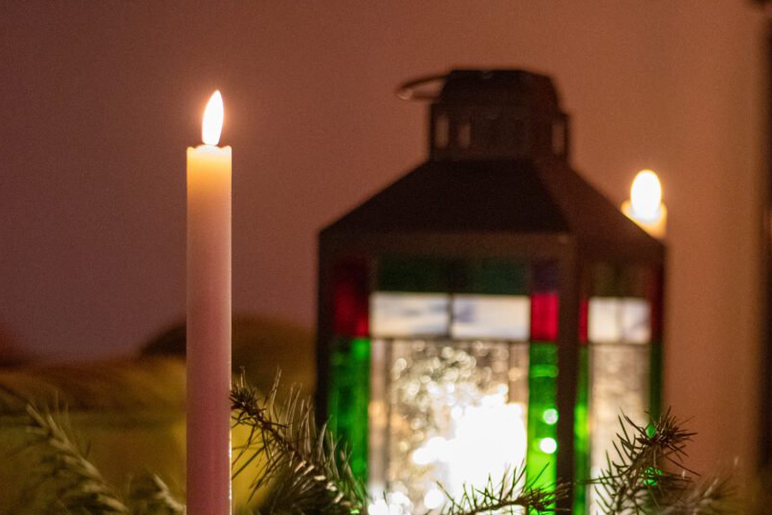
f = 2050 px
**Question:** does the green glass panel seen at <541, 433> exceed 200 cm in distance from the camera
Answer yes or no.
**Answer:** No

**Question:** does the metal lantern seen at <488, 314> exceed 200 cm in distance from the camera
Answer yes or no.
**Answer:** No

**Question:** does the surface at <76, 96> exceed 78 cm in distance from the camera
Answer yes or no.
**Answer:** Yes

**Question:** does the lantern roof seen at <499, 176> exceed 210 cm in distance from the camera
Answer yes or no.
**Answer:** No

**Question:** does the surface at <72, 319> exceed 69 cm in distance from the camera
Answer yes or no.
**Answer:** Yes

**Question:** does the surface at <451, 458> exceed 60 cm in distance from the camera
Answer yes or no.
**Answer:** Yes

